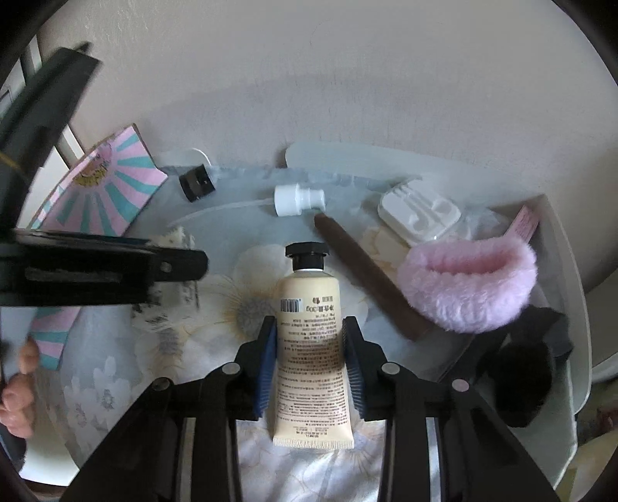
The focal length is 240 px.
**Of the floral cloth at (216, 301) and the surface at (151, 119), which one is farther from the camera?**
The surface at (151, 119).

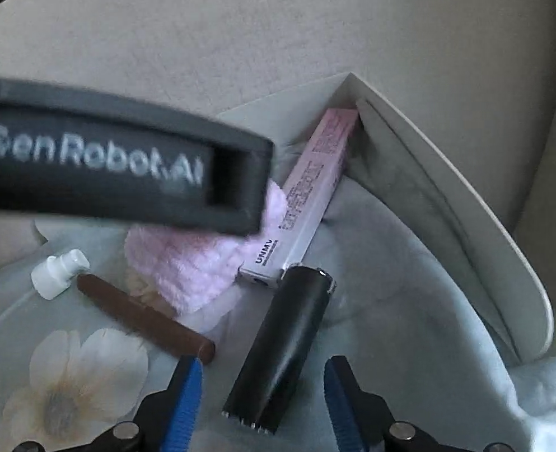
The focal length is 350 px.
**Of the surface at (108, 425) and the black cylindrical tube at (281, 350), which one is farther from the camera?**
The surface at (108, 425).

